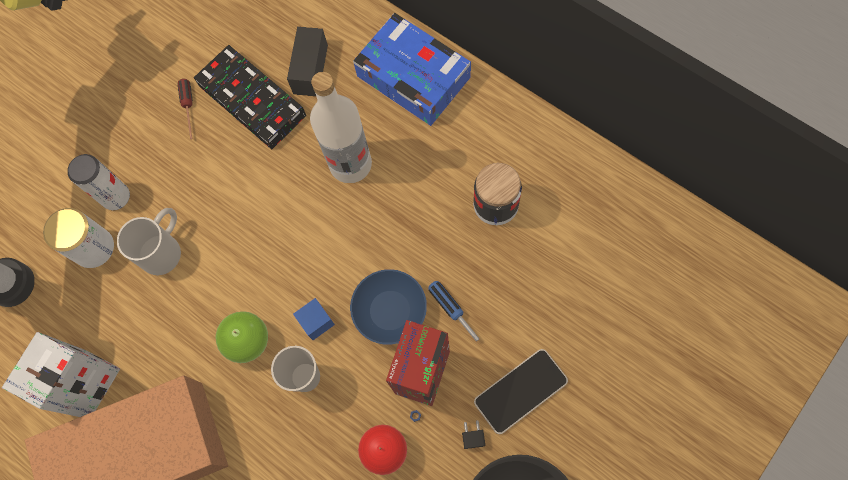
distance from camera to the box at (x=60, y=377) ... 1.19 m
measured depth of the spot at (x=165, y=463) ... 1.22 m
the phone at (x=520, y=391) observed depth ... 1.31 m
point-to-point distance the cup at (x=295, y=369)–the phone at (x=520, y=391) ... 0.37 m
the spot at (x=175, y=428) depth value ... 1.23 m
